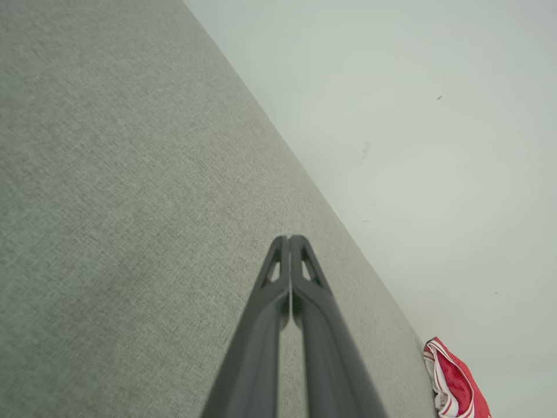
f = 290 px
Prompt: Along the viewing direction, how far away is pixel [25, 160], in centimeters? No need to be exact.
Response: 13 centimetres

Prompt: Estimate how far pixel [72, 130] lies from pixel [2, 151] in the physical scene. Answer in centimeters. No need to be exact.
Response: 3 centimetres

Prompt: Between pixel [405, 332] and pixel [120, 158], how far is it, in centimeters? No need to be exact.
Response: 44 centimetres

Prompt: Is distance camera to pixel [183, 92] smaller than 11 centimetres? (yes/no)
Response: no

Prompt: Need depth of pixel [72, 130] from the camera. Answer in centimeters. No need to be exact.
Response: 15 centimetres

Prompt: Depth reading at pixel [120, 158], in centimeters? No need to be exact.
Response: 17 centimetres

